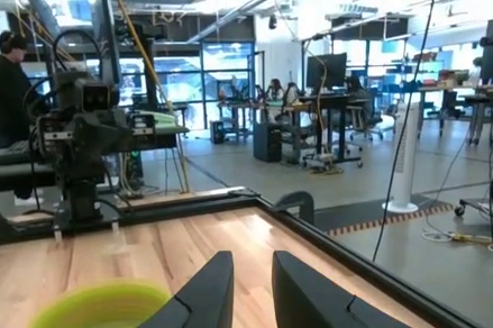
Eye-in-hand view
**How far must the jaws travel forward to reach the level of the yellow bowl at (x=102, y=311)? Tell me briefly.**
Looks like 19.7 cm.

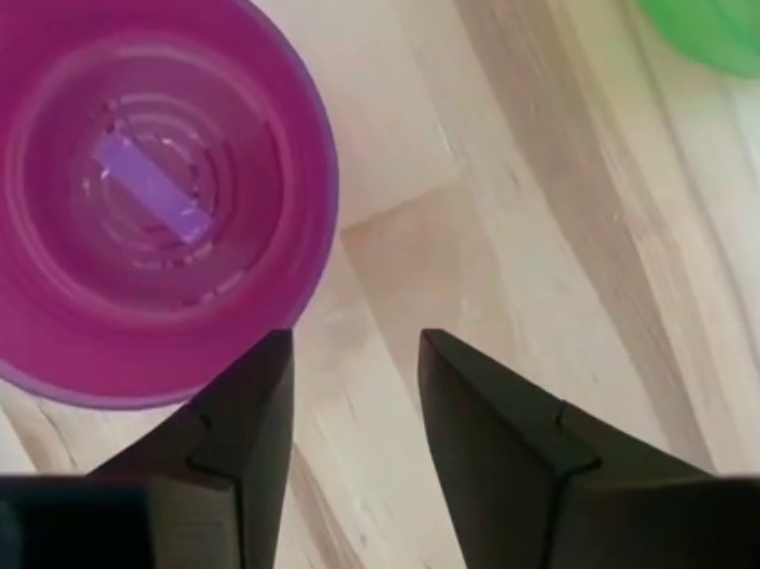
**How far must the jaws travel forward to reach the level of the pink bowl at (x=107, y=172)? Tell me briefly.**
Looks like 9.5 cm.

